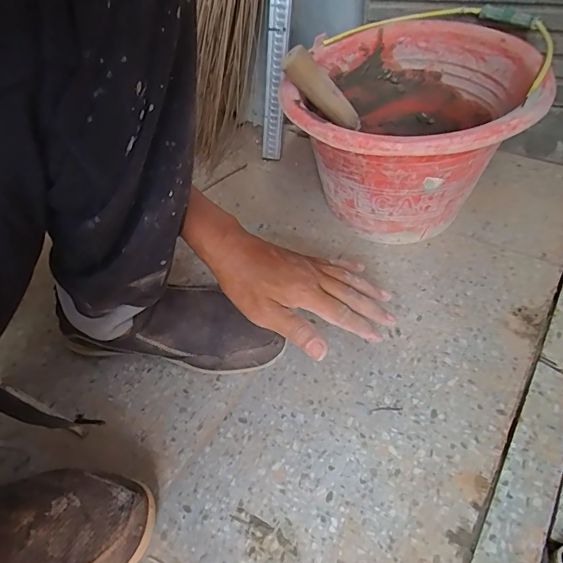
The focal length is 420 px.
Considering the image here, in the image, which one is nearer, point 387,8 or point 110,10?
point 110,10

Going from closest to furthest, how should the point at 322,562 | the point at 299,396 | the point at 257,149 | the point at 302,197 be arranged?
the point at 322,562 < the point at 299,396 < the point at 302,197 < the point at 257,149

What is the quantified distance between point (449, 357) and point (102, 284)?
1.185ft

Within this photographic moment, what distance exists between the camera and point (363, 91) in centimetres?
60.1

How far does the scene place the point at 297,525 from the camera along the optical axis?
37.4 cm

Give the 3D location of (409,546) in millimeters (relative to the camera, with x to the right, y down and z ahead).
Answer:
(106, 221, 362)

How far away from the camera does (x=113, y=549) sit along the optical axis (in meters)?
0.339

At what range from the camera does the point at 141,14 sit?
193 millimetres

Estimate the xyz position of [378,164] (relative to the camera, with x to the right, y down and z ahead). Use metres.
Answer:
(0.102, -0.124, 0.453)

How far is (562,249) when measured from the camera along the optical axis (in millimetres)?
560

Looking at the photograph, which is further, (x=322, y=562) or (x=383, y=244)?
(x=383, y=244)

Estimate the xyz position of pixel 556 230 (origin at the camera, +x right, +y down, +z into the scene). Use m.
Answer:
(0.362, -0.068, 0.579)

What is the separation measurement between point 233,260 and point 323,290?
0.090m

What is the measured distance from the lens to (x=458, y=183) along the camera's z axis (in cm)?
48.2

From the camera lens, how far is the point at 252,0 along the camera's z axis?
576mm

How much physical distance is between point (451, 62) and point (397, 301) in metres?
0.328

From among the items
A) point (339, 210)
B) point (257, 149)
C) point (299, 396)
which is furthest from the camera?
point (257, 149)

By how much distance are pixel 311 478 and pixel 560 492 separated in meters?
0.221

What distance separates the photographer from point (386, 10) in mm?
618

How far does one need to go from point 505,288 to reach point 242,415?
34.6 centimetres

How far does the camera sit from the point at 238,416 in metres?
0.440

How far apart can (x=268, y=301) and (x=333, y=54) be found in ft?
1.196

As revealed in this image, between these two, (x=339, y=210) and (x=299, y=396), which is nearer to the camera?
(x=299, y=396)
